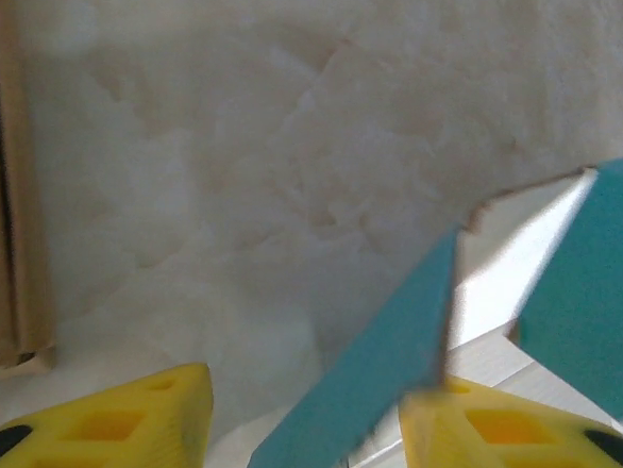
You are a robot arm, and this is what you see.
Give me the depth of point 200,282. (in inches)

6.2 in from the camera.

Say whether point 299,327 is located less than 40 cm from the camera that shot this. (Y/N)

Y.

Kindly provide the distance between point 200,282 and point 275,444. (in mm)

Around 63 mm.

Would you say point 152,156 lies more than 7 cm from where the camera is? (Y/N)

Y.

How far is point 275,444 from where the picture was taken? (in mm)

144 mm or so.

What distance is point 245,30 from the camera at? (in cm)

About 18.8 cm.

